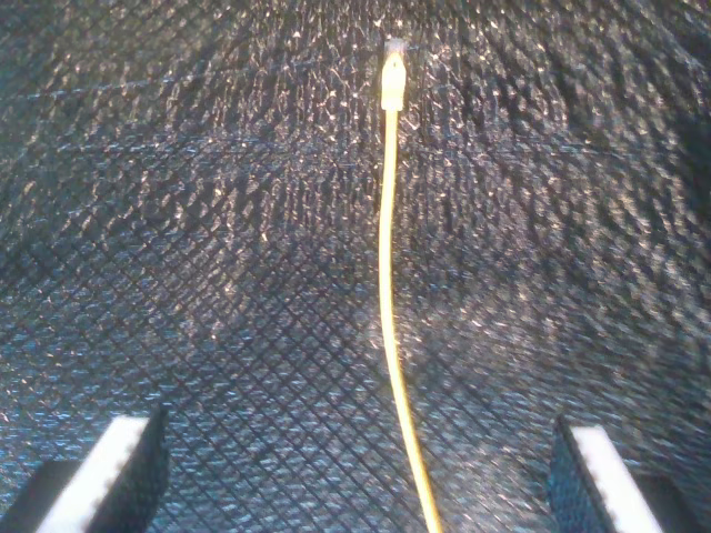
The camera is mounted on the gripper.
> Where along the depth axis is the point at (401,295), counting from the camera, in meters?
0.348 meters
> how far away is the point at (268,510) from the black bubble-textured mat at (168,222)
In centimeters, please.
15.2 centimeters
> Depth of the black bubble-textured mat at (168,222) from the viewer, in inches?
13.8 inches
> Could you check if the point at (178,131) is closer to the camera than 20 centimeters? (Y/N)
N
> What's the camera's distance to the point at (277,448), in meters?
0.334 meters
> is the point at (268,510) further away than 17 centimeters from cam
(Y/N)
Y
